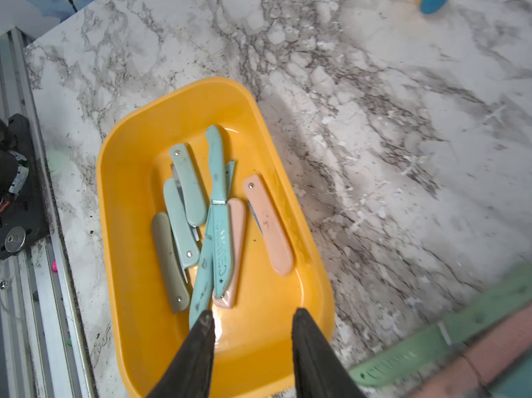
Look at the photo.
Which way should you move, and how far in each direction, so you point directly at the pink knife located at (493, 353)? Use cm. Tell me briefly.
Answer:
Move 18.9 cm to the right and 9.4 cm down.
How far ahead, along the approach direction, is the pink knife located at (493, 353) from the gripper fingers? Use cm. Tell me briefly.
Answer:
Estimated 4.4 cm.
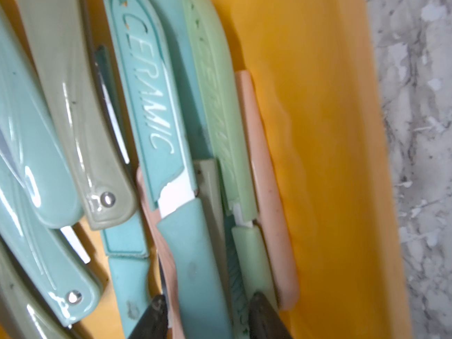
Which way should you move, and how far in each direction, so you point directly at the light blue fruit knife located at (137, 35)? Use cm. Tell me briefly.
Answer:
Move 2.4 cm to the left and 9.3 cm up.
How far ahead, along the approach direction, is the light blue fruit knife located at (137, 35) from the gripper fingers? Use cm. Tell me briefly.
Answer:
Estimated 3.2 cm.
